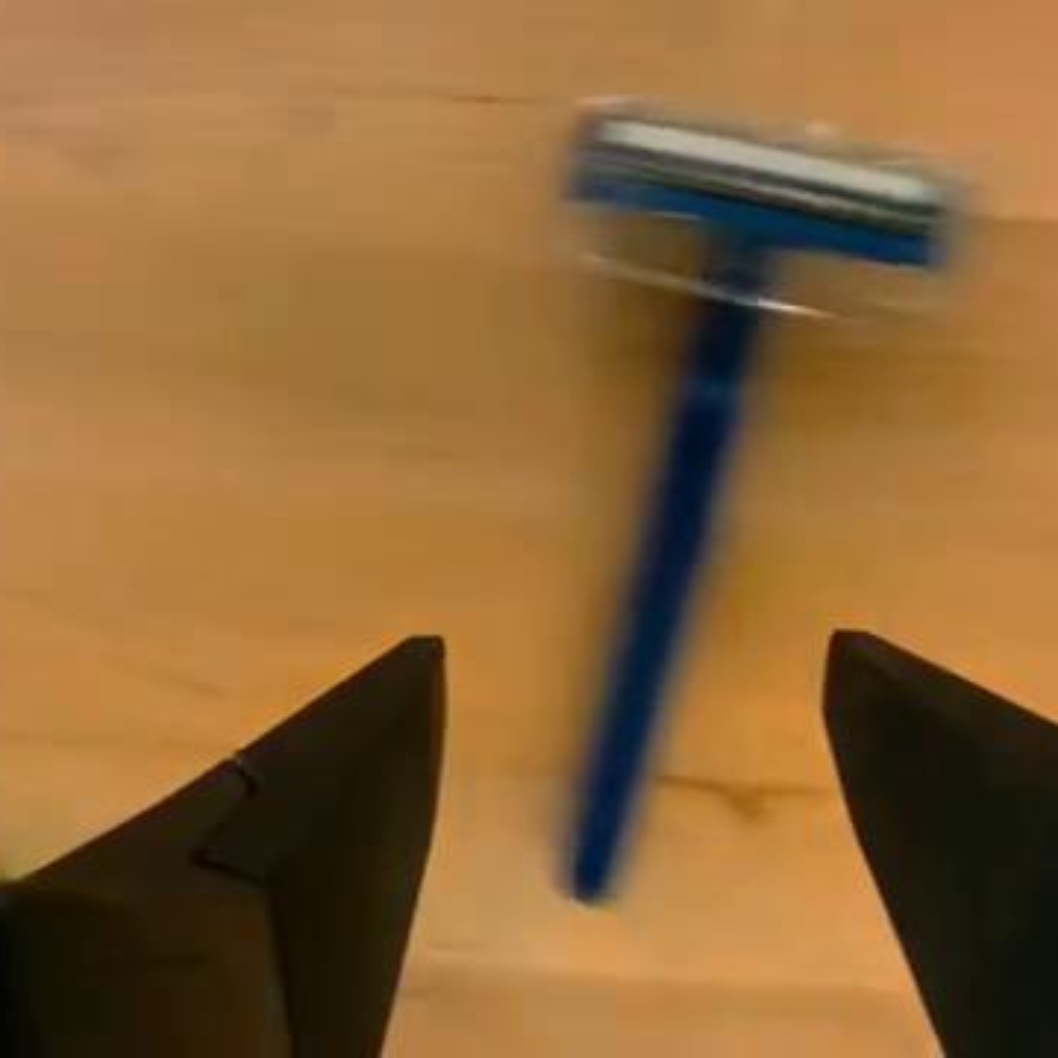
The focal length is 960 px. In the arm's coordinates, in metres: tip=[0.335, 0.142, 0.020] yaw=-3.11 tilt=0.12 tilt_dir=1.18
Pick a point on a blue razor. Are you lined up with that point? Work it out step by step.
Blue razor: pixel (692, 530)
Where the gripper would land: (655, 582)
Error right in the image ≈ 0.004 m
Error up in the image ≈ 0.008 m
Image right, in the arm's axes = (cos(yaw), sin(yaw)) = (cos(-3.11), sin(-3.11)) = (-1.000, -0.032)
Image up, in the arm's axes = (-sin(yaw), cos(yaw)) = (0.032, -1.000)
Move = error right × image right + error up × image up = 0.004 × (-1.000, -0.032) + 0.008 × (0.032, -1.000) = (-0.004, -0.008) m
New position = tip + move = (0.335, 0.142) + (-0.004, -0.008) = (0.331, 0.134) m
Distance to move = √((-0.004)² + (-0.008)²) = 0.009 m
Lined up (within 0.02 m)? 0.009 < 0.02, so yes
